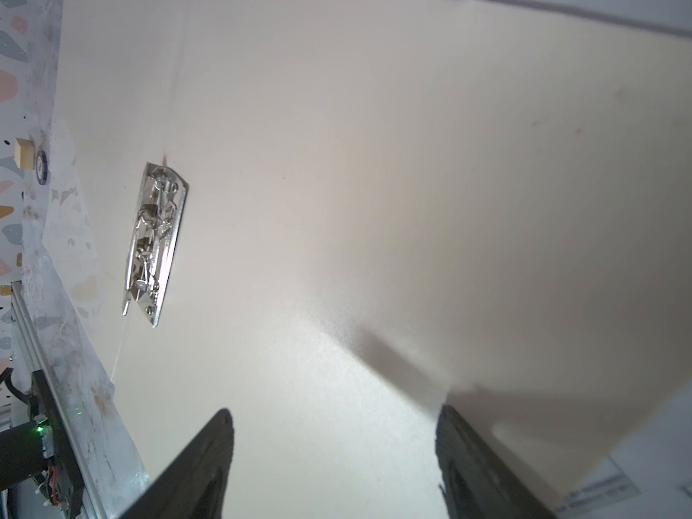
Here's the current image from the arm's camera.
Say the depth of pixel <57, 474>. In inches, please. 13.8
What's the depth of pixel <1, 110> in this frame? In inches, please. 16.7
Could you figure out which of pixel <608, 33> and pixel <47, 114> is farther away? pixel <47, 114>
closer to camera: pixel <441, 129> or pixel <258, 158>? pixel <441, 129>
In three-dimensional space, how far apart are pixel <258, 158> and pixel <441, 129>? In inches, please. 3.3
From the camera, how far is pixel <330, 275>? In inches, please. 4.7
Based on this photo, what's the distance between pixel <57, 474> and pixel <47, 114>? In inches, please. 16.3
